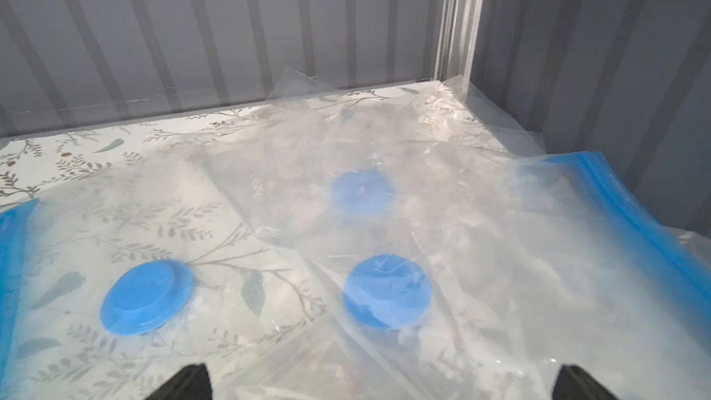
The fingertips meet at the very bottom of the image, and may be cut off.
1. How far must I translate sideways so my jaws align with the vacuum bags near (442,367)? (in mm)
32 mm to the right
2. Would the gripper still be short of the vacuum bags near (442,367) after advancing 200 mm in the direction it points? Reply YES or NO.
NO
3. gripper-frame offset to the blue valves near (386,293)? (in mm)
2 mm to the left / 78 mm down / 120 mm forward
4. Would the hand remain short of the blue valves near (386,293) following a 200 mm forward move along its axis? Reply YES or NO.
NO
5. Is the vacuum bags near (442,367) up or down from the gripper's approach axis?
down
